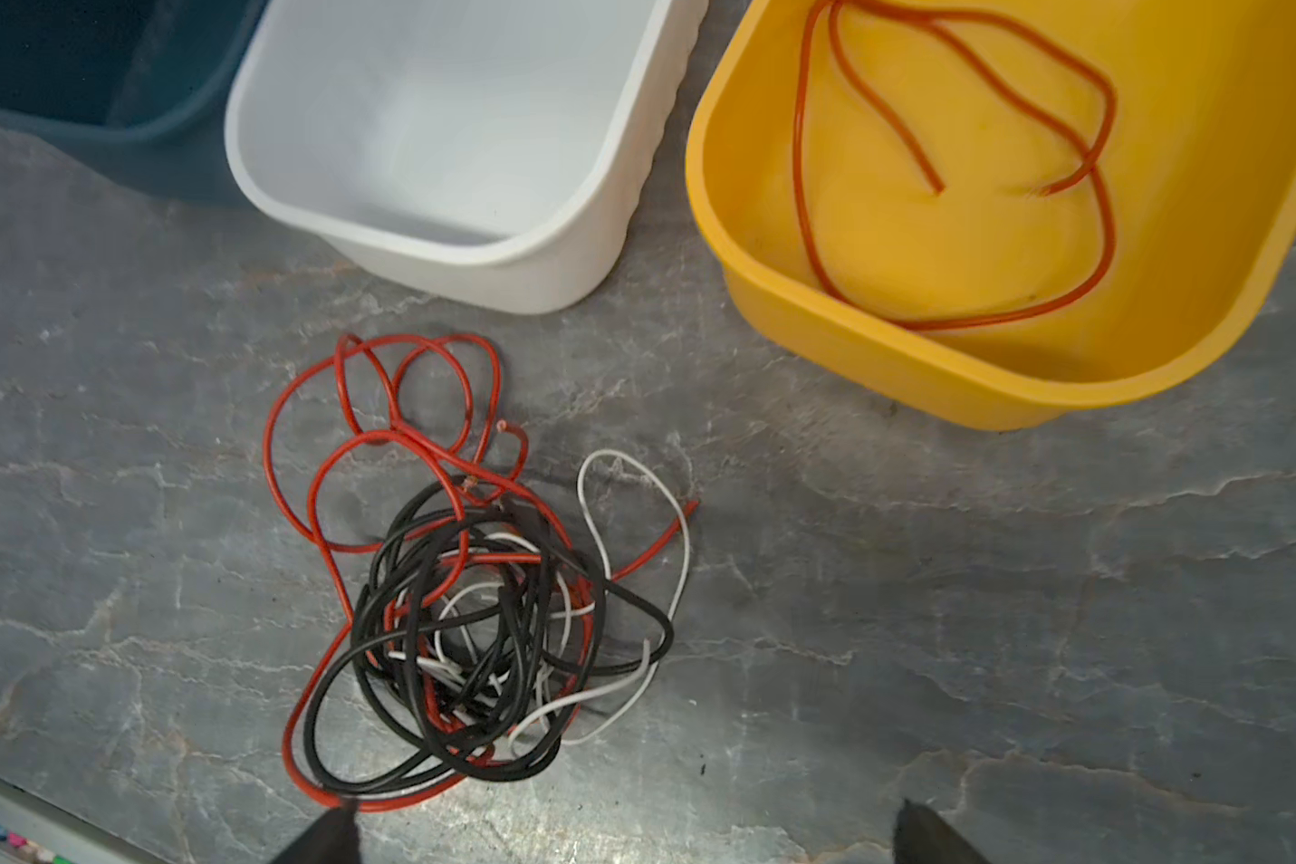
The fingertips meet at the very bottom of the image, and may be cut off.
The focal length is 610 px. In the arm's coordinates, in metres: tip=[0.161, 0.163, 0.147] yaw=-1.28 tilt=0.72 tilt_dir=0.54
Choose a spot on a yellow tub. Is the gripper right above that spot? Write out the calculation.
Yellow tub: pixel (1235, 54)
Spot straight below the gripper: (697, 725)
Offset right in the image ~ 0.205 m
Offset up in the image ~ 0.222 m
Image right, in the arm's axes = (cos(yaw), sin(yaw)) = (cos(-1.28), sin(-1.28)) = (0.287, -0.958)
Image up, in the arm's axes = (-sin(yaw), cos(yaw)) = (0.958, 0.287)
Move = offset right * image right + offset up * image up = 0.205 * (0.287, -0.958) + 0.222 * (0.958, 0.287) = (0.272, -0.133) m
New position = tip + move = (0.161, 0.163) + (0.272, -0.133) = (0.433, 0.030) m
Distance to move = sqrt(0.272**2 + (-0.133)**2) = 0.303 m
Lined up (within 0.02 m)? 0.303 >= 0.02, so no
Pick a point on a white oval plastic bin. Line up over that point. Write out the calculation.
White oval plastic bin: pixel (445, 122)
Spot straight below the gripper: (697, 725)
Offset right in the image ~ -0.112 m
Offset up in the image ~ 0.259 m
Image right, in the arm's axes = (cos(yaw), sin(yaw)) = (cos(-1.28), sin(-1.28)) = (0.287, -0.958)
Image up, in the arm's axes = (-sin(yaw), cos(yaw)) = (0.958, 0.287)
Move = offset right * image right + offset up * image up = -0.112 * (0.287, -0.958) + 0.259 * (0.958, 0.287) = (0.216, 0.182) m
New position = tip + move = (0.161, 0.163) + (0.216, 0.182) = (0.377, 0.345) m
Distance to move = sqrt(0.216**2 + 0.182**2) = 0.282 m
Lined up already (within 0.02 m)? 0.282 >= 0.02, so no
